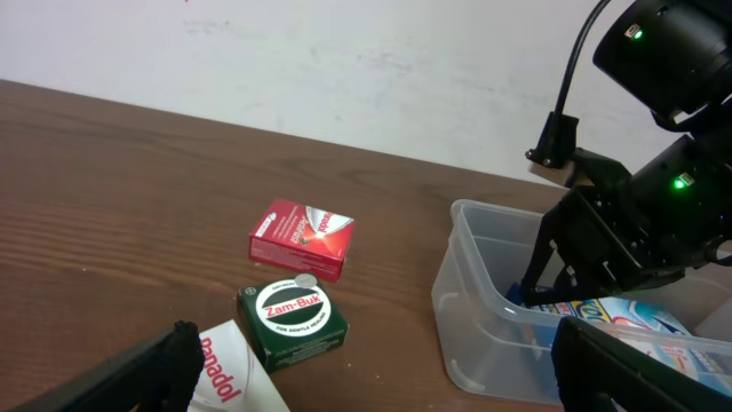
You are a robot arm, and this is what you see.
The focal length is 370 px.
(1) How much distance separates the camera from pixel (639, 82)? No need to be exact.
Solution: About 20 cm from the camera.
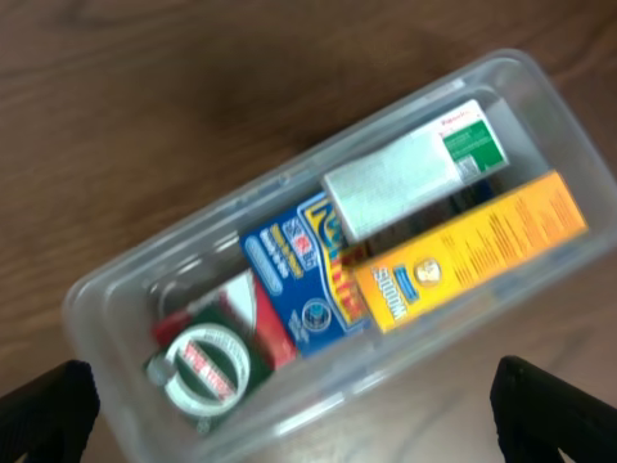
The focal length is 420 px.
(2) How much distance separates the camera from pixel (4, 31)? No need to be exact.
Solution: About 34 cm from the camera.
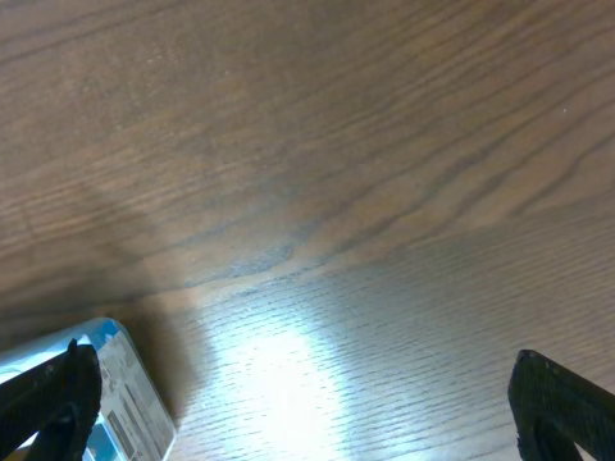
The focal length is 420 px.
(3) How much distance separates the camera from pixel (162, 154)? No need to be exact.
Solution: About 27 cm from the camera.
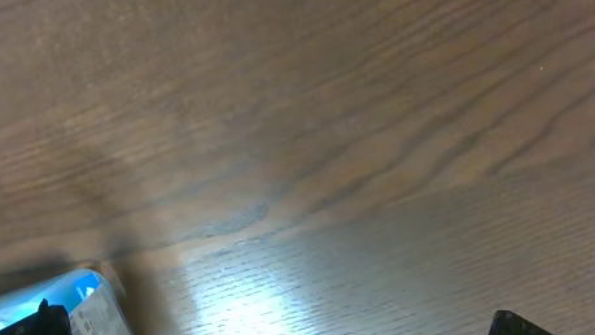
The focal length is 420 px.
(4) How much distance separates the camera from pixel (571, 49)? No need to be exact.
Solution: About 26 cm from the camera.
